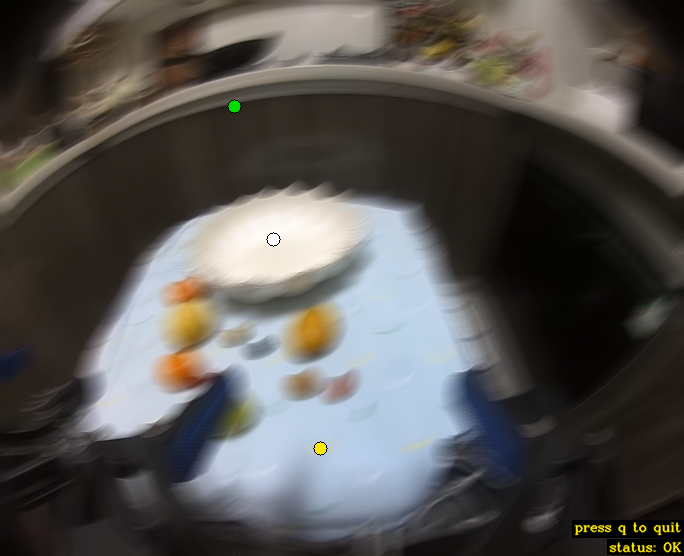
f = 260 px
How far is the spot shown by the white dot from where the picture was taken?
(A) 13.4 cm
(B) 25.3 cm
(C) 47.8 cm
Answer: C
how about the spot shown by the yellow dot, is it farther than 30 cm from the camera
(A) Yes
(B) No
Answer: B
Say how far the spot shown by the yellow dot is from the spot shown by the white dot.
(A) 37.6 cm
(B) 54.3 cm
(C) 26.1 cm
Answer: A
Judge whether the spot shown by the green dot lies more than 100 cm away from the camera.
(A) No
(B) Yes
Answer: A
